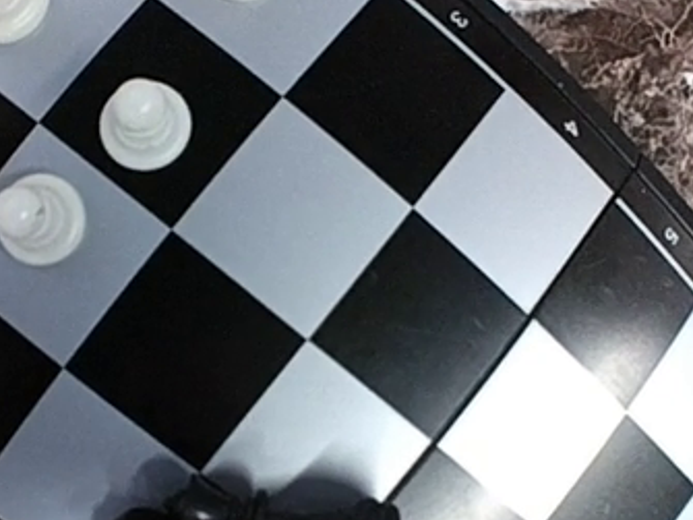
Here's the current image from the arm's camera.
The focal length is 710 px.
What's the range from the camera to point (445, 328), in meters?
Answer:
0.135
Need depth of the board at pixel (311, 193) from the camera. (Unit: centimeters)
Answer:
12.9
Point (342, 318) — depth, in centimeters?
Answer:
13.0
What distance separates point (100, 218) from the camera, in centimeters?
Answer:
12.1
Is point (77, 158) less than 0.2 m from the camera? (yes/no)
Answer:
Yes
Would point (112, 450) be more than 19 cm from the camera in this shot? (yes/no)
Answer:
No
